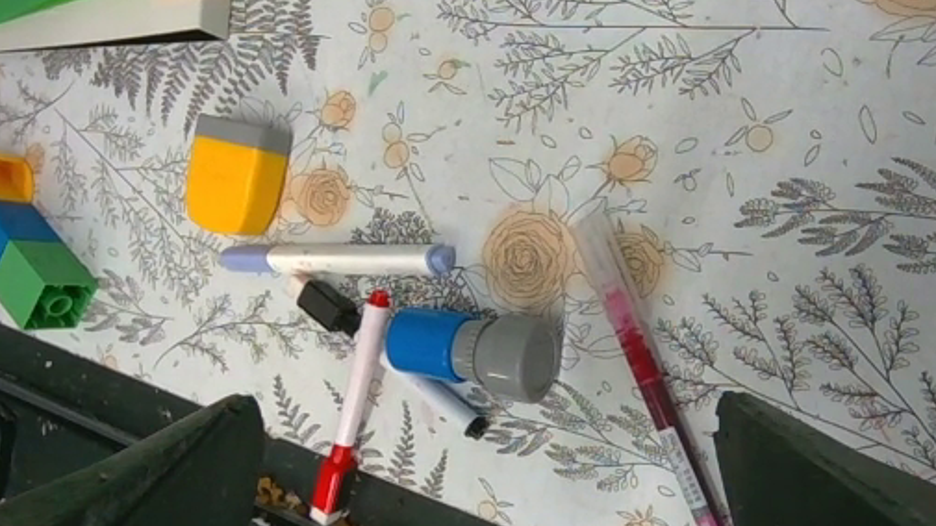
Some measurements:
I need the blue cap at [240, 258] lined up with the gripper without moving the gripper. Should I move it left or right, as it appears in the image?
right
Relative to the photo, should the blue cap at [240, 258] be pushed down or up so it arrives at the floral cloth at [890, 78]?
up
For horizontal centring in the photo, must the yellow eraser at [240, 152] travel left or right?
right
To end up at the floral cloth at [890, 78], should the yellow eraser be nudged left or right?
right
